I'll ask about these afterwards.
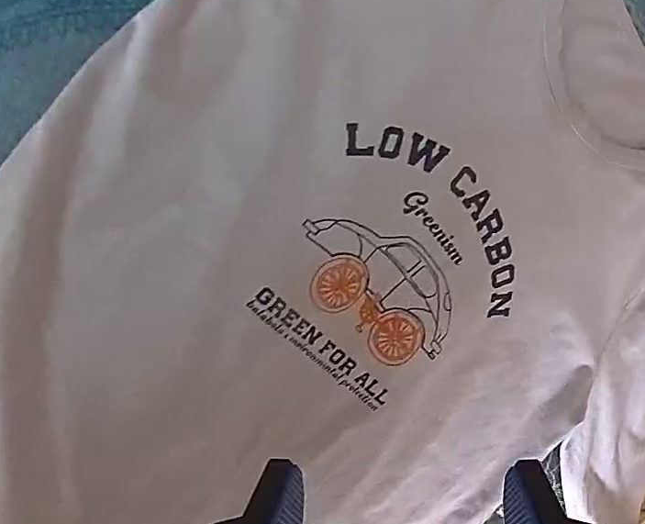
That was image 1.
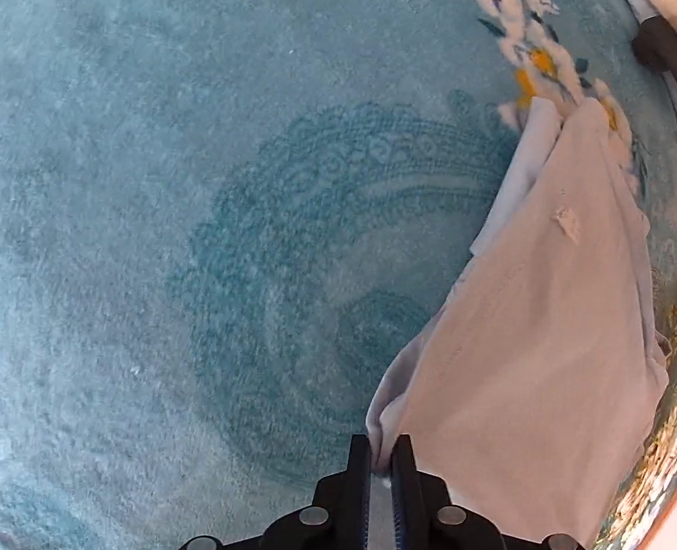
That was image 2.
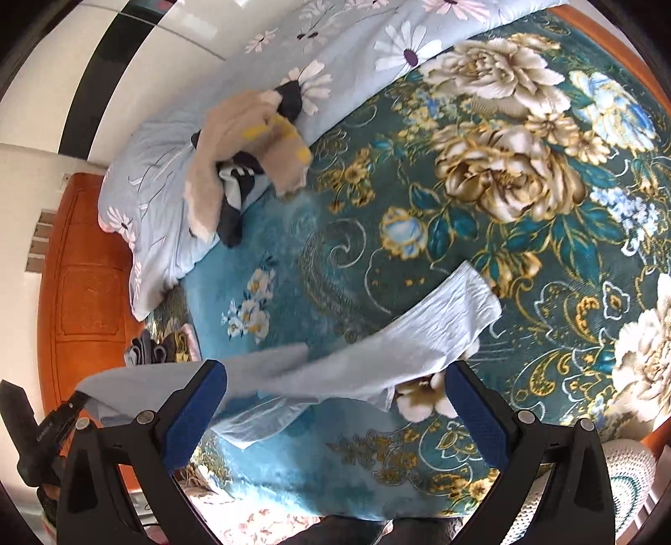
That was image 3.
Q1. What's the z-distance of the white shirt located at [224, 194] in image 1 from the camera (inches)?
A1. 8.8

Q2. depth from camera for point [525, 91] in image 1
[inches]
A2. 10.2

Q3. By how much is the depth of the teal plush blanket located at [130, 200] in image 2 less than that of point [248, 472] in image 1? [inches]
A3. 3.7

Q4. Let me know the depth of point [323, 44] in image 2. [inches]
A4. 7.8

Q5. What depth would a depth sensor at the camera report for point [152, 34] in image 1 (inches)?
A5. 7.7

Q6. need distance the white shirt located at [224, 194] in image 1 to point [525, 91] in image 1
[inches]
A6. 6.1

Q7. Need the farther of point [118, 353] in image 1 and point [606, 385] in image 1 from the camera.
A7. point [606, 385] in image 1

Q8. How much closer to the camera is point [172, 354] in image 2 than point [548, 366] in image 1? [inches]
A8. 5.2

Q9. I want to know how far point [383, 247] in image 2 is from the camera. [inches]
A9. 8.8

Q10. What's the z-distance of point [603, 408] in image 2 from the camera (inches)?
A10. 10.1

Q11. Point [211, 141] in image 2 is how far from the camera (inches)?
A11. 7.2

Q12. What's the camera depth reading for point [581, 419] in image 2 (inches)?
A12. 9.7

